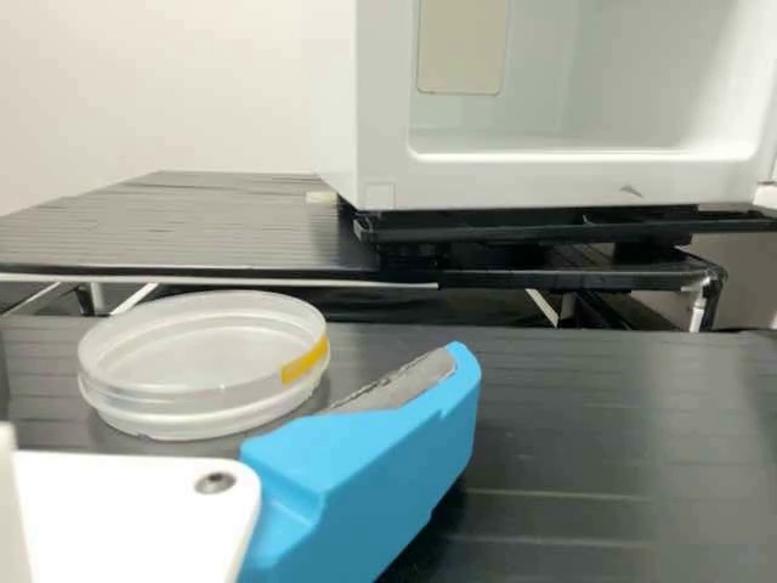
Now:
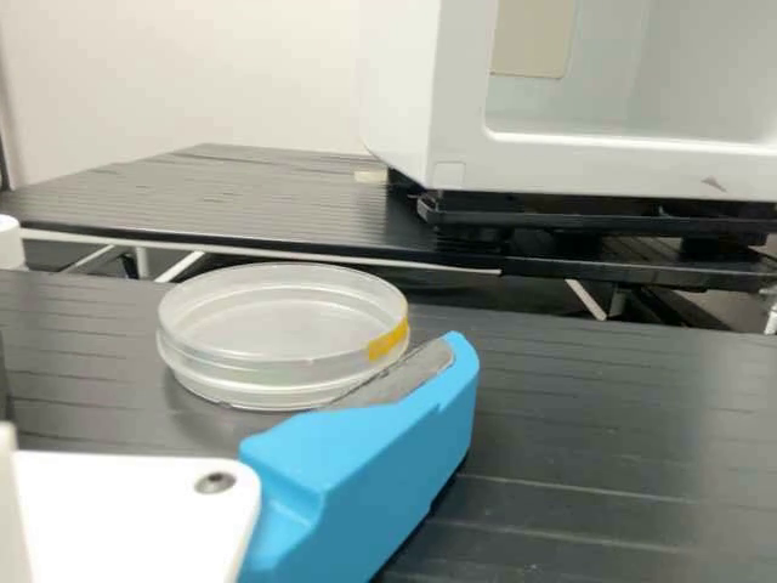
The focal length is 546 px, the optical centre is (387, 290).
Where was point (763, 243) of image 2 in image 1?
[687, 242]
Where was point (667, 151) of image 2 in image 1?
[586, 162]
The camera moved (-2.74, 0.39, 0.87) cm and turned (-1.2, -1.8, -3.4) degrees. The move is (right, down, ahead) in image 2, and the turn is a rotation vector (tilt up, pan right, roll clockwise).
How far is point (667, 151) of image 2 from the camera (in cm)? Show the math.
Same point in image 1: (586, 162)
Lens distortion: small
Corrected for the turn = (586, 162) rotated by (1.2, 1.8, 3.4) degrees = (614, 161)
Disparity in x = 614 − 667 = -53 px
Pixels from centre = 614 − 387 = 227 px
Depth = (focal length × move right − pixels from centre × move ahead) / disparity = (546 × (-2.74) − 227 × 0.87) / (-53) = (-1496.04 − 197.49) / (-53) = -1693.53 / (-53) = 32.0 cm
